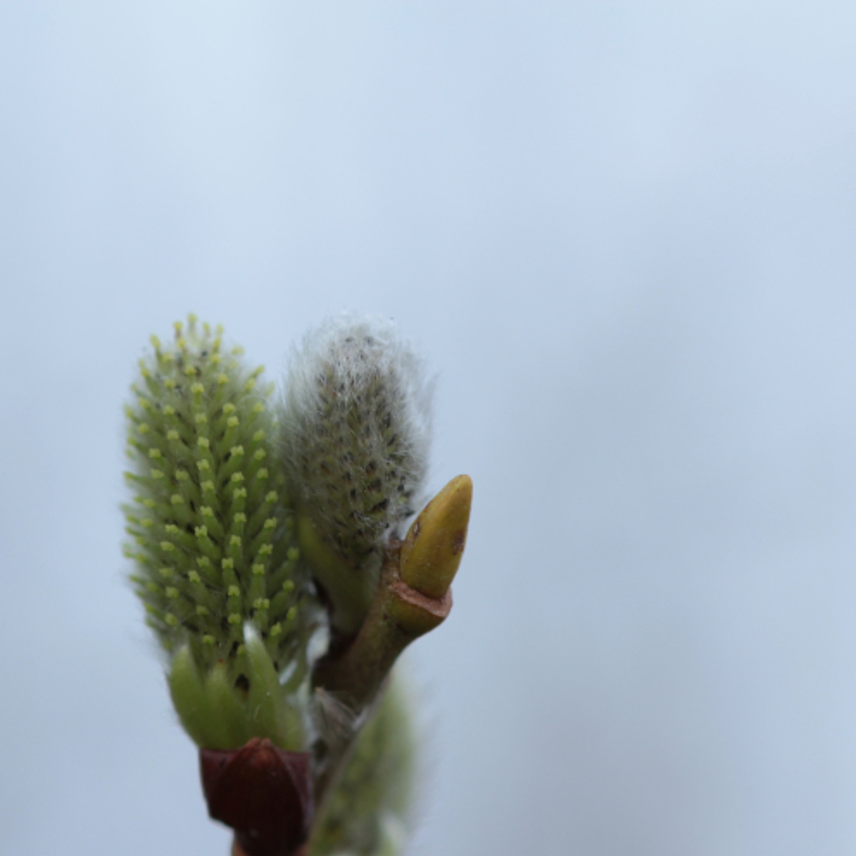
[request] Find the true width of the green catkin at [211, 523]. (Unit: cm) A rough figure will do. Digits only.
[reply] 1
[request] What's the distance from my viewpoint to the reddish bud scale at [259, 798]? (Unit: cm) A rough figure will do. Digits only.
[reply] 10
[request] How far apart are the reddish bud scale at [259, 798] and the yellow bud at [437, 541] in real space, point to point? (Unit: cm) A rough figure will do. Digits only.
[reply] 2
